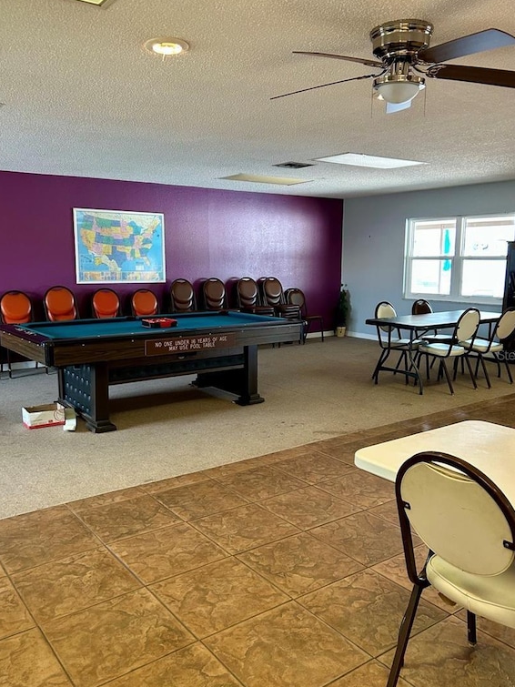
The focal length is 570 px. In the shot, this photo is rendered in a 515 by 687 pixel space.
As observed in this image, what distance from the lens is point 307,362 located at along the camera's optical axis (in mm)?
7642

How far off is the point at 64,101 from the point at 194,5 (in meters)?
1.77

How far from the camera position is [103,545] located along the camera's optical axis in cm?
281

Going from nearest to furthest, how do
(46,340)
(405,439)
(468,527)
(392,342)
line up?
(468,527) → (405,439) → (46,340) → (392,342)

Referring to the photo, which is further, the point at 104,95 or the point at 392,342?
the point at 392,342

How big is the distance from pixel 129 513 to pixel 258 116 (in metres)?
2.97

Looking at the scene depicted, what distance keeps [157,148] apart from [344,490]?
371cm

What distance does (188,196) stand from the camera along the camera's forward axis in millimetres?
8360

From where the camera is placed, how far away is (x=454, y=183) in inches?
315

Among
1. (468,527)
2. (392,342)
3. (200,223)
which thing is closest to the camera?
(468,527)

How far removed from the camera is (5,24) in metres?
2.61

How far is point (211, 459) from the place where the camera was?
403cm

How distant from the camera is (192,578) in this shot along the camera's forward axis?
2511 millimetres

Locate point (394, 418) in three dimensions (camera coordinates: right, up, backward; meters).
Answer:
(1.23, -0.67, -5.05)

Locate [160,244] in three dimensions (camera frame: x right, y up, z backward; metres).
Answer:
(-1.38, 1.42, -8.14)

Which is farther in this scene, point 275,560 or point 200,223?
point 200,223

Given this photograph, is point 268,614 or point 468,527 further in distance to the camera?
point 268,614

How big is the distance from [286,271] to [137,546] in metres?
7.27

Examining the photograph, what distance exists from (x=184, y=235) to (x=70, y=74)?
5083 mm

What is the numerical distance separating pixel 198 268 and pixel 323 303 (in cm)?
270

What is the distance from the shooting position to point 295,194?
942 cm

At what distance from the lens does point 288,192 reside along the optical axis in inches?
361

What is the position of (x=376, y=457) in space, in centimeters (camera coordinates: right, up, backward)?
(41, -40, -195)
